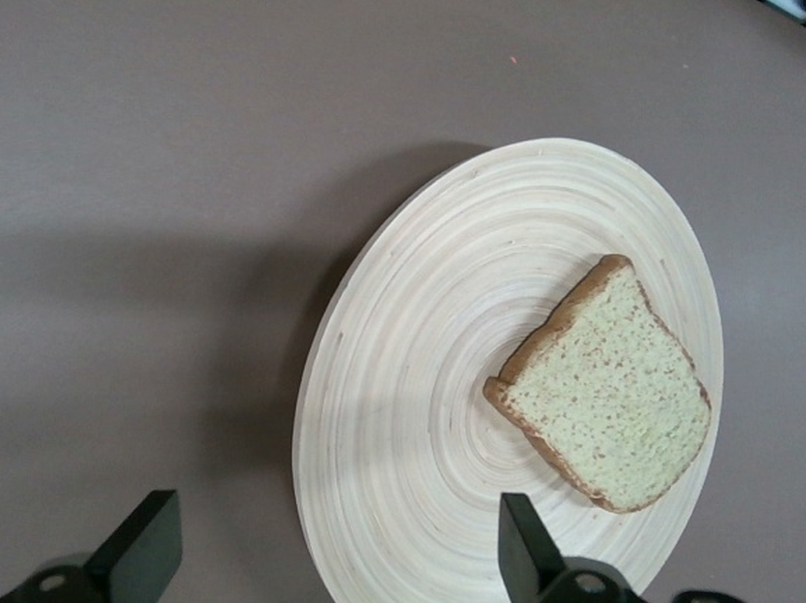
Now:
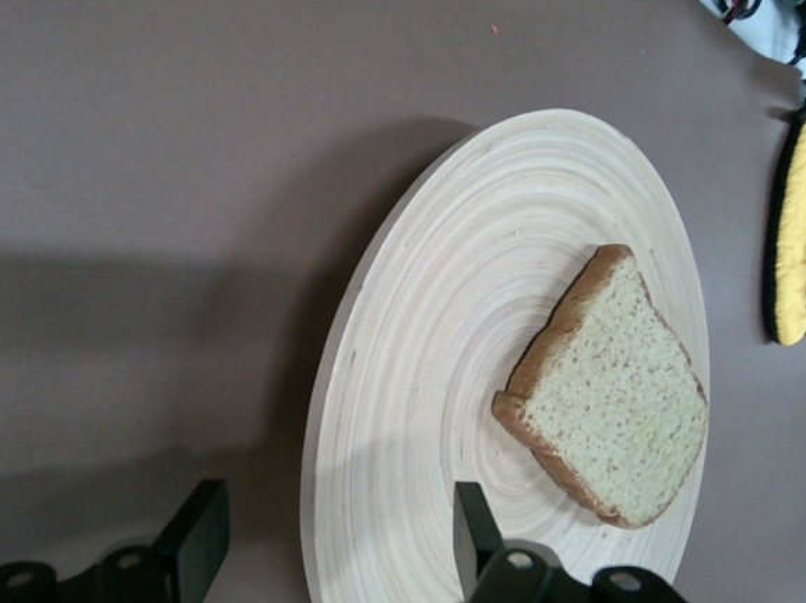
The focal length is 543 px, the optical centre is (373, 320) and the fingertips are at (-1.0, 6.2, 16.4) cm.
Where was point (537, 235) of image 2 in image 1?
[535, 244]
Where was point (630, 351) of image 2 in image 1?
[625, 352]
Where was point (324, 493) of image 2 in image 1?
[310, 435]
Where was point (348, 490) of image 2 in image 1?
[334, 437]
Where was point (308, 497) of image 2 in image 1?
[296, 436]
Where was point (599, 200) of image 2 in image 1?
[603, 214]
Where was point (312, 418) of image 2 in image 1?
[304, 377]
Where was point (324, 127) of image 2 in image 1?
[344, 154]
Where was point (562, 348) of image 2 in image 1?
[550, 344]
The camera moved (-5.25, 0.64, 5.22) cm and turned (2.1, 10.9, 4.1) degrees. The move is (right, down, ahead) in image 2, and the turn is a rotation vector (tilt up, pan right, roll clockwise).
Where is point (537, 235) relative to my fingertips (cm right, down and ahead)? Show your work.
In image 1: (535, 244)
Lens distortion: small
Without the rotation = (535, 244) rotated by (-2.1, -10.9, -4.1) degrees = (422, 259)
Shift in x = 422 − 537 = -115 px
Pixels from centre = 422 − 373 = 49 px
Depth = (focal length × move right − pixels from centre × move ahead) ÷ shift = (543 × (-5.25) − 49 × 5.22) ÷ (-115) = (-2850.75 − 255.78) ÷ (-115) = -3106.53 ÷ (-115) = 27.0 cm
Right of the camera = (x − centre x) × depth ÷ focal length = (537 − 373) × 27.0 ÷ 543 = 8.2 cm
Down from the camera = (y − centre y) × depth ÷ focal length = (235 − 320) × 27.0 ÷ 543 = -4.2 cm
Offset = (right, down, depth) − fingertips = (8.2, -4.2, 27.0) − (-1.0, 6.2, 16.4) = (9.2, -10.4, 10.6) cm
Would the fingertips close on that exact spot? no
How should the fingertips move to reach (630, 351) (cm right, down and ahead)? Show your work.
In image 1: (625, 352)
Lens distortion: small
Without the rotation = (625, 352) rotated by (-2.1, -10.9, -4.1) degrees = (511, 356)
Shift in x = 511 − 630 = -119 px
Pixels from centre = 511 − 373 = 138 px
Depth = (focal length × move right − pixels from centre × move ahead) ÷ shift = (543 × (-5.25) − 138 × 5.22) ÷ (-119) = (-2850.75 − 720.36) ÷ (-119) = -3571.11 ÷ (-119) = 30.0 cm
Right of the camera = (x − centre x) × depth ÷ focal length = (630 − 373) × 30.0 ÷ 543 = 14.2 cm
Down from the camera = (y − centre y) × depth ÷ focal length = (351 − 320) × 30.0 ÷ 543 = 1.7 cm
Offset = (right, down, depth) − fingertips = (14.2, 1.7, 30.0) − (-1.0, 6.2, 16.4) = (15.2, -4.5, 13.6) cm
Would the fingertips close on that exact spot? no
